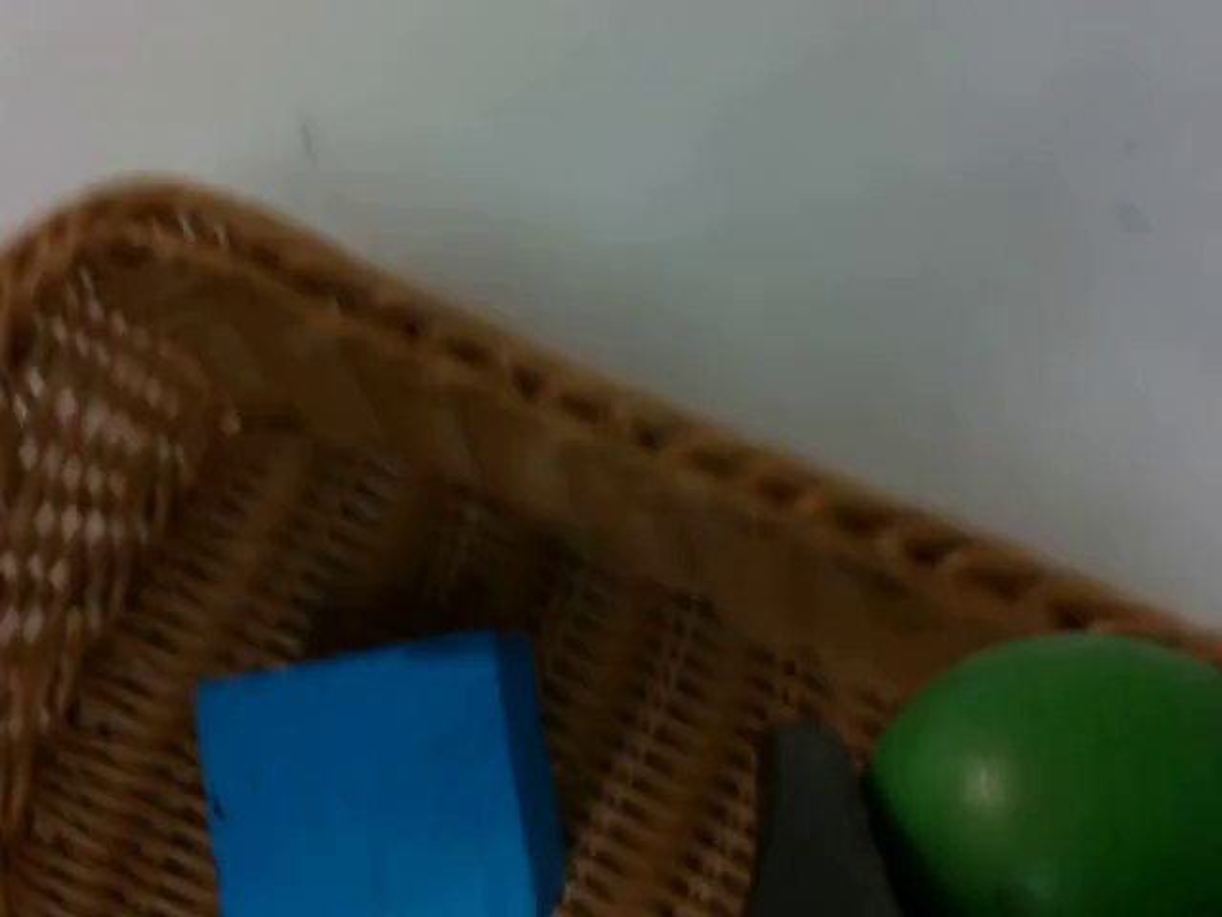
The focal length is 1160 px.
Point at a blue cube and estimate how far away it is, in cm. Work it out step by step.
Location: (379, 782)
Edge pixels: (208, 815), (549, 769)
Apparent size = √((549 − 208)² + (815 − 769)²) = 344 px
Actual size ≈ 6.2 cm
Depth = focal length × actual size / apparent size = 1160 × 6.2 / 344 = 20.9 cm
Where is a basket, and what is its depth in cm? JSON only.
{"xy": [273, 459], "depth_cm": 26.3}
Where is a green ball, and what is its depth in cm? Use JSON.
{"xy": [1045, 784], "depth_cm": 9.0}
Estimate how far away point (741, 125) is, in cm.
27.3
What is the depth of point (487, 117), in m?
0.28
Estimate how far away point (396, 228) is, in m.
0.28
